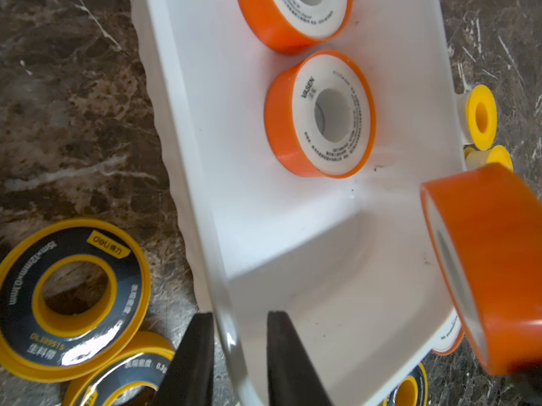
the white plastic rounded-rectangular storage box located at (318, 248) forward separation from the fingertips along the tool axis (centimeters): 8.4
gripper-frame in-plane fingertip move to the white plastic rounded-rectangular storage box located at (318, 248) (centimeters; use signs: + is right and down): +5.2, +4.6
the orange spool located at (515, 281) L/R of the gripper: right
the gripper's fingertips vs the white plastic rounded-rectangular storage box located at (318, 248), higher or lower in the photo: lower
